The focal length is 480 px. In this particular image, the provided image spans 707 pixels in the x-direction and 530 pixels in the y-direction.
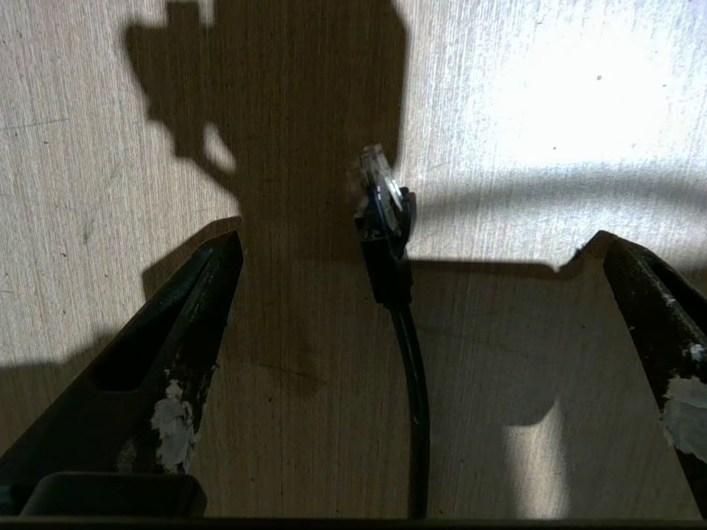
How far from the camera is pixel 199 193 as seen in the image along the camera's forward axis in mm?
147

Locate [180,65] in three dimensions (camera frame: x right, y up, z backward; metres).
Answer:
(-0.047, 0.054, -0.134)

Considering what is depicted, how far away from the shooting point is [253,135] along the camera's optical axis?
0.451ft

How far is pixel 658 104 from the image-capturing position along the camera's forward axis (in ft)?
0.381

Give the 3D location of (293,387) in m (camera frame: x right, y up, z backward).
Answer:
(-0.020, -0.042, -0.163)

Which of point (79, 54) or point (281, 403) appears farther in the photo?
point (281, 403)

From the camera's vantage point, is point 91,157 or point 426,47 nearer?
point 426,47

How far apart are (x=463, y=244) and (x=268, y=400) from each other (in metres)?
0.086

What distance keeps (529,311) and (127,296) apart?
0.130 m

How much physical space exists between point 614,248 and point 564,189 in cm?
2.0

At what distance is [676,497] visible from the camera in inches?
5.93

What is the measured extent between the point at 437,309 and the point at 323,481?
3.16 inches

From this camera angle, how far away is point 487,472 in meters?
0.160

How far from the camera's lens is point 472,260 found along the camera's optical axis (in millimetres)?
138

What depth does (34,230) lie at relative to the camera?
163 millimetres

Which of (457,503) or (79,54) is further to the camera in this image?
(457,503)

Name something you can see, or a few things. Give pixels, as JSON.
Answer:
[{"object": "ethernet cable", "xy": [395, 243]}]

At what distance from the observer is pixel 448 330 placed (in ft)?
0.481
